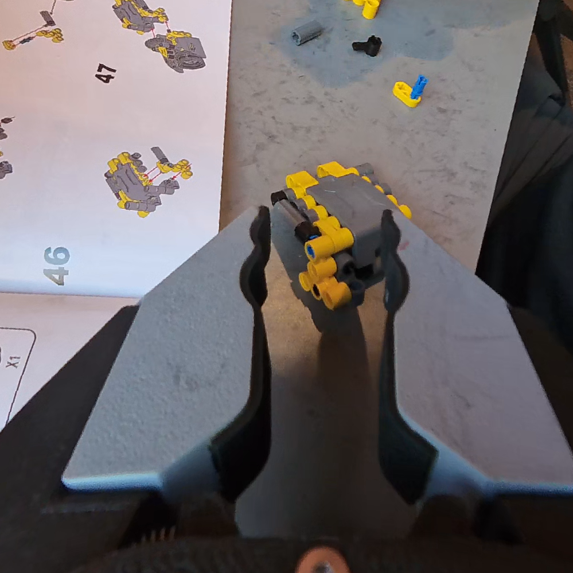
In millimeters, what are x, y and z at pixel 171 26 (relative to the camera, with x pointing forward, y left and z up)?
(220, 54, 126)

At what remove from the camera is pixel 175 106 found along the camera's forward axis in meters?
0.196

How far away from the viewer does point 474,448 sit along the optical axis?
0.219 feet

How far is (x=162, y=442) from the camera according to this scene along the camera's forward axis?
72mm

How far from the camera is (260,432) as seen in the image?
3.07 inches

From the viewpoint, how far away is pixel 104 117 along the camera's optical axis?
0.608ft

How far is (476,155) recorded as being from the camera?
0.221 meters

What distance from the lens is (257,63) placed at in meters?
0.221

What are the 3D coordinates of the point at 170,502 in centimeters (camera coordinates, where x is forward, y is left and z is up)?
(6.8, 1.5, -2.9)

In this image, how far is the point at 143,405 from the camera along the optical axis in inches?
3.04

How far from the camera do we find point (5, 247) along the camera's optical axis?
0.158 metres
